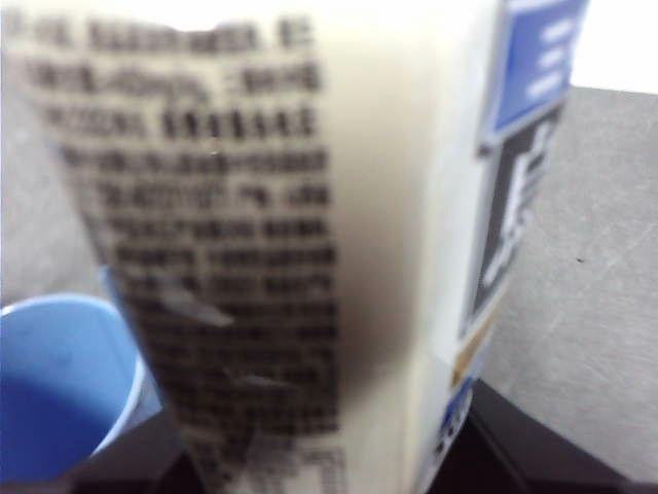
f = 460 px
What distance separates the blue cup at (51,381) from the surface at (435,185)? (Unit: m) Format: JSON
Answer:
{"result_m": 0.220}
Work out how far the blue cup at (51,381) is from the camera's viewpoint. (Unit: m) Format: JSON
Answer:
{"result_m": 0.208}
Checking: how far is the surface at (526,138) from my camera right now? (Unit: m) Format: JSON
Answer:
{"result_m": 0.057}
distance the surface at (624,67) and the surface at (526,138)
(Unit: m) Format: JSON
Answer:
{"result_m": 0.558}
